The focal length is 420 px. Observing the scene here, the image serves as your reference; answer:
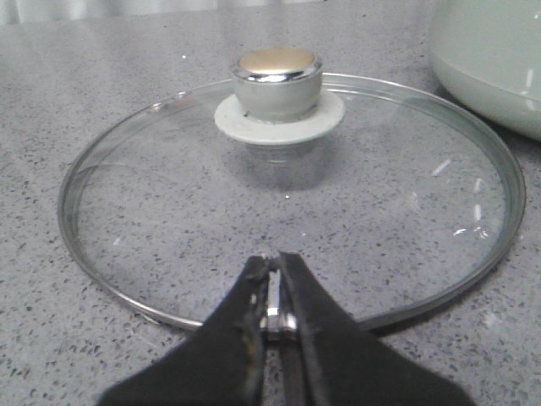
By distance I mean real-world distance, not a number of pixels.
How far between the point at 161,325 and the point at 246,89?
117 mm

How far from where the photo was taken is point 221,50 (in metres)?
0.445

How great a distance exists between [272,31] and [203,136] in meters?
0.260

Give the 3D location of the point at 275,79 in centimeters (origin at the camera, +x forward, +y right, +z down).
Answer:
(20.2, 0.2, -5.1)

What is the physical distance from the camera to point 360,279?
0.172 metres

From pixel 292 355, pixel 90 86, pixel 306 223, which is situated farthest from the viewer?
pixel 90 86

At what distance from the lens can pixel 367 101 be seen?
0.312 metres

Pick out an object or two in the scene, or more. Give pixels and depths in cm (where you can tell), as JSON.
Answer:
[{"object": "pot", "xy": [490, 60], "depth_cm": 22.7}, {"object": "glass lid", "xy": [287, 195]}]

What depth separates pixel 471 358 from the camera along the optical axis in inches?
5.59

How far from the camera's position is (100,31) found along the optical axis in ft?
1.756

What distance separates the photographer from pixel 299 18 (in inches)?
21.05

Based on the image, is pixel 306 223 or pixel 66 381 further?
pixel 306 223

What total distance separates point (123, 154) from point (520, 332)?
23.2cm

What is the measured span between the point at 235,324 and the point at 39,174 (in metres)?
0.227

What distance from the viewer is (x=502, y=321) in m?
0.152

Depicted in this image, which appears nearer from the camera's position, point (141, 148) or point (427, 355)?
point (427, 355)

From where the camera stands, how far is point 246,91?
21.1cm

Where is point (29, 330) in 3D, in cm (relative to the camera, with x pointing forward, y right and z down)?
(16.2, -9.3, 5.6)
